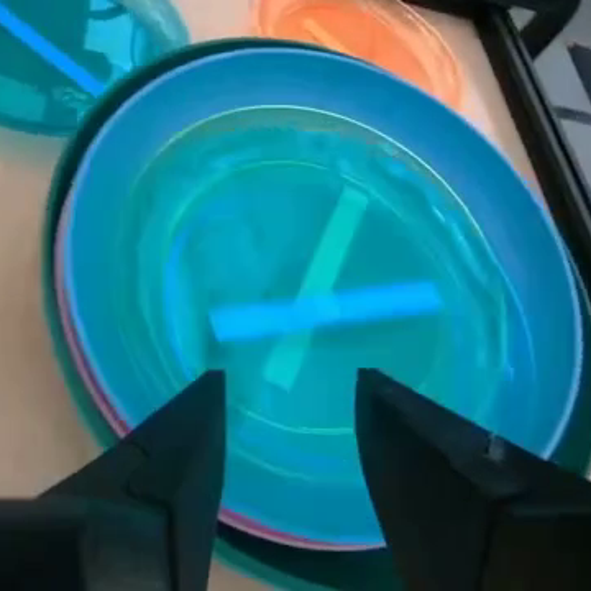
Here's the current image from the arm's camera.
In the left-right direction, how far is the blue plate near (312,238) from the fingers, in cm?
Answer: 2.0 right
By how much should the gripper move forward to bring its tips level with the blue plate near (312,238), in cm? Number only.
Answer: 11.6
